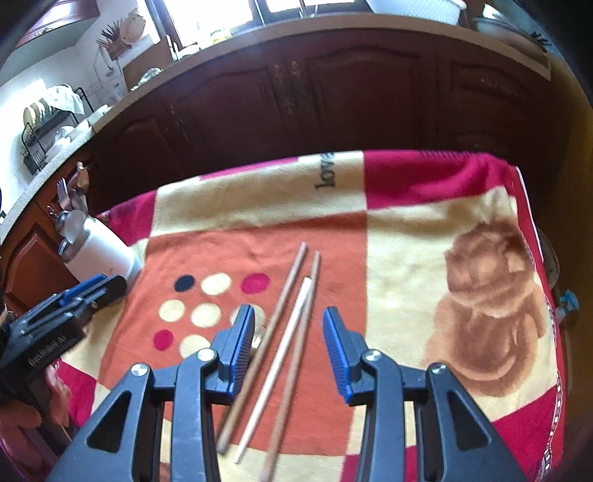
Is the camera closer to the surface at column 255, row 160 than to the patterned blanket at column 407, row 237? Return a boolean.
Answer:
False
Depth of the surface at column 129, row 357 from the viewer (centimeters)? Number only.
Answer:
22.5
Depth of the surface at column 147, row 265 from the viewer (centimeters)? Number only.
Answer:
32.2
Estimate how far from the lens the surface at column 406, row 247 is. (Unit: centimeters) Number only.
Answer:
22.7
